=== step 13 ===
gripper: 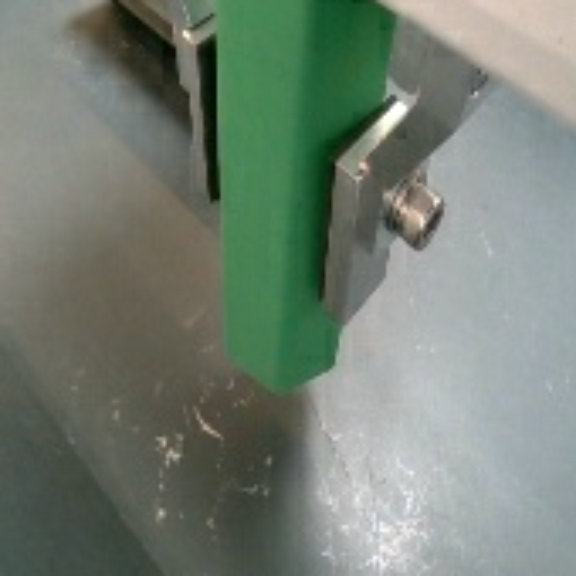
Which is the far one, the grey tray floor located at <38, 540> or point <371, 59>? grey tray floor located at <38, 540>
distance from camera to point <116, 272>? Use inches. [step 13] 8.8
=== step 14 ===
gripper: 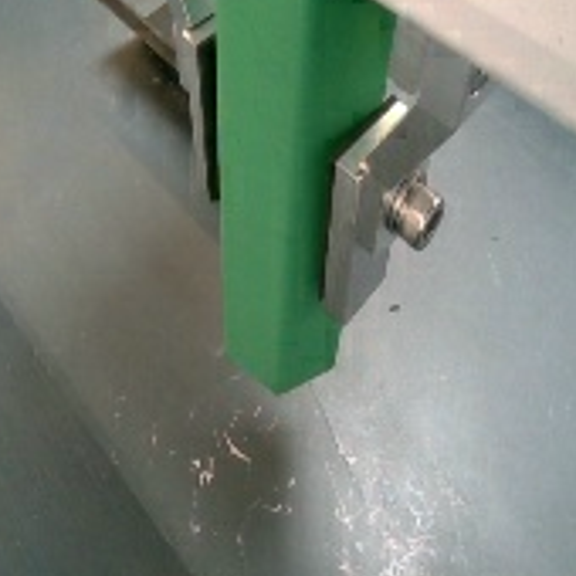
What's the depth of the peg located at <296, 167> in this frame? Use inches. 4.7
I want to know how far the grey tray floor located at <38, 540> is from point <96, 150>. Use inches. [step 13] 6.2
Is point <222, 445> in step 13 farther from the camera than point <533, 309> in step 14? Nope.
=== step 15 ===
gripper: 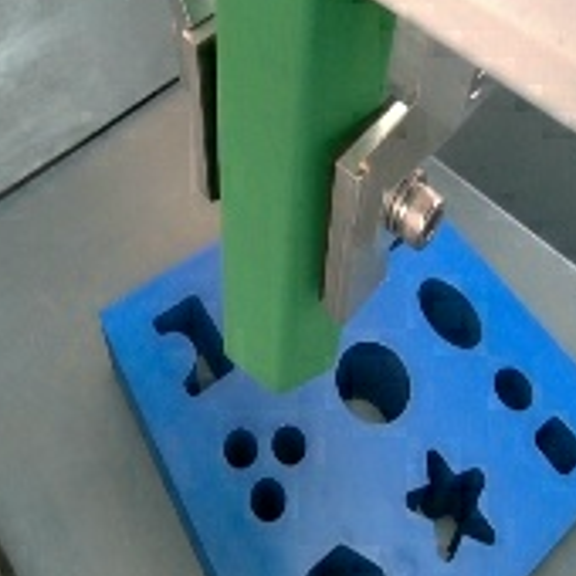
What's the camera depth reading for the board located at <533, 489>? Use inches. 11.1
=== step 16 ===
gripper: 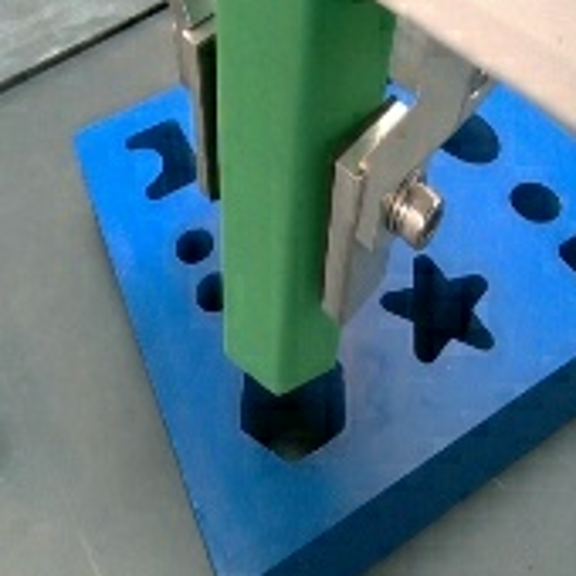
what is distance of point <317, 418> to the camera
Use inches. 9.5
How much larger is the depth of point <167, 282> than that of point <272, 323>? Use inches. 3.4
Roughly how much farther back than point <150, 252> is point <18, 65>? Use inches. 7.4
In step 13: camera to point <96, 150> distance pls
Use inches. 10.1
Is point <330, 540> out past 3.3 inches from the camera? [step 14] Yep.
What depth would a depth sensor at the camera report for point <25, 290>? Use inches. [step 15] 15.2
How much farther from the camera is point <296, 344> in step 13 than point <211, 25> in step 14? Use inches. 1.1
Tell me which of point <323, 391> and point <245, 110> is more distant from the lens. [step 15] point <323, 391>
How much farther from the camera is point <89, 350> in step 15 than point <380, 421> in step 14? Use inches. 5.5
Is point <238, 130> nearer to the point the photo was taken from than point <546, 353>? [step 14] Yep.
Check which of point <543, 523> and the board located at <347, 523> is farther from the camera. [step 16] point <543, 523>
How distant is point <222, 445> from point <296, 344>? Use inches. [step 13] 2.1
